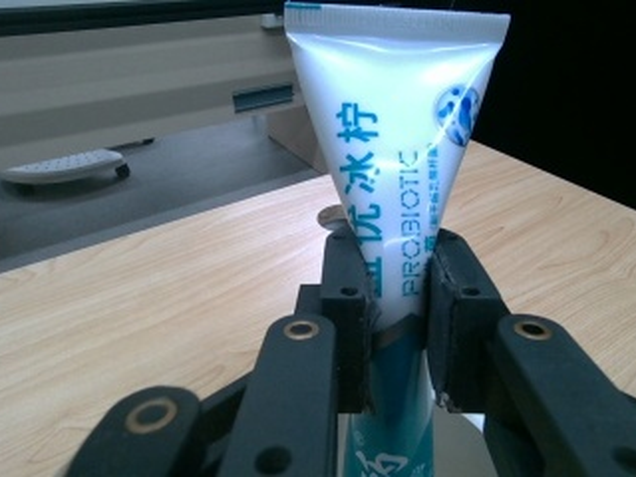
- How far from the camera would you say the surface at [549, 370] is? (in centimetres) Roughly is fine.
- Estimated at 6 centimeters.
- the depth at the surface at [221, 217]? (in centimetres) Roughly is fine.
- It's roughly 42 centimeters from the lens.
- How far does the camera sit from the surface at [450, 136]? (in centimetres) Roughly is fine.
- 8 centimeters.
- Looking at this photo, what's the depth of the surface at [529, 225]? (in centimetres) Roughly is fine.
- About 39 centimeters from the camera.
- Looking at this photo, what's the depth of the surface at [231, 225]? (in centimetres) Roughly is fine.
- That's 41 centimeters.
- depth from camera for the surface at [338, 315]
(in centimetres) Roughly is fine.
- Around 8 centimeters.
